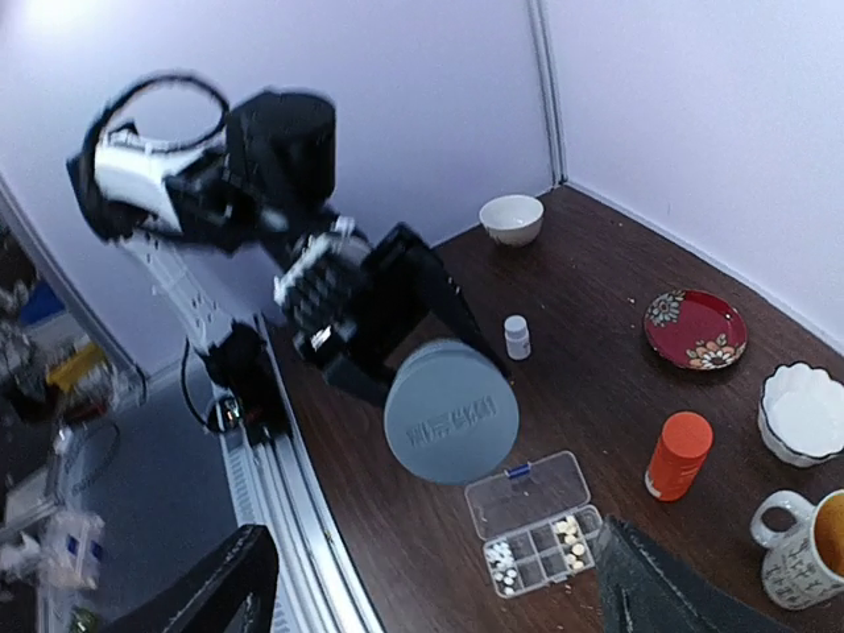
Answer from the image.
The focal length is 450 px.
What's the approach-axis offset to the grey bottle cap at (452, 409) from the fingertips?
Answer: 7.3 centimetres.
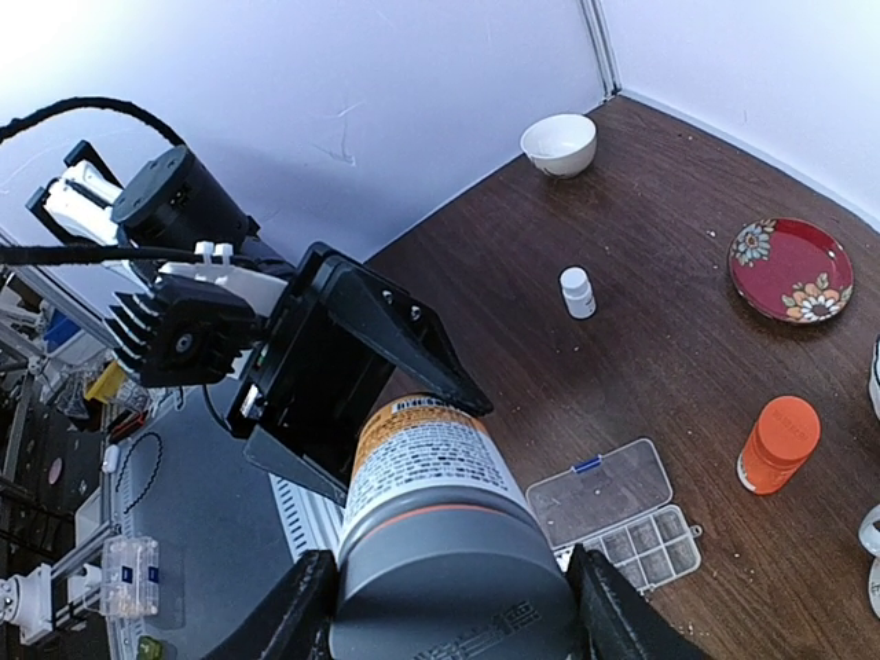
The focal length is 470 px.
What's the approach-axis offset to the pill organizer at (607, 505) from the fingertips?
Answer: 23.7 centimetres.
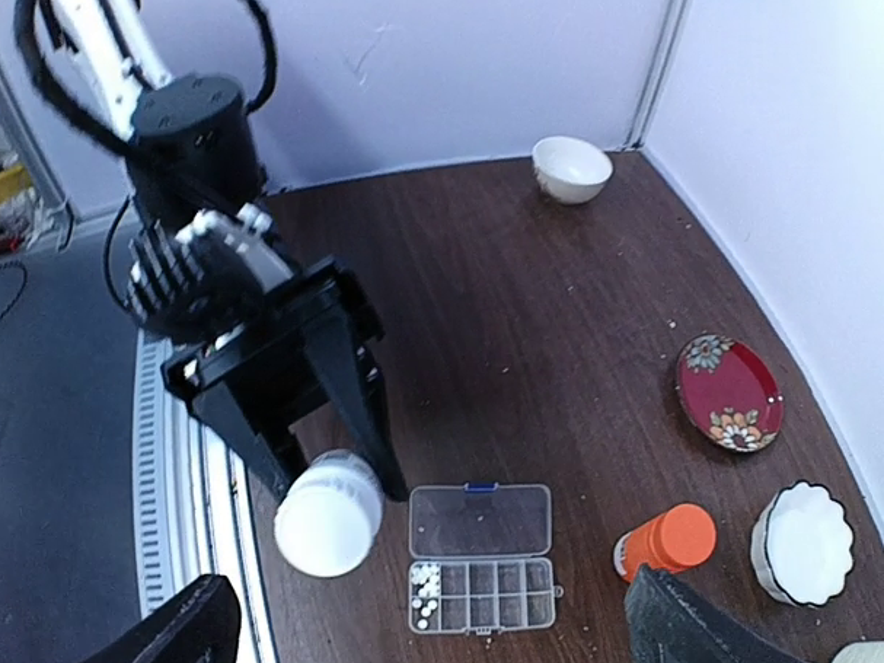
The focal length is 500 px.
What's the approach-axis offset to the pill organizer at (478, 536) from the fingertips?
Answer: 26.1 centimetres.
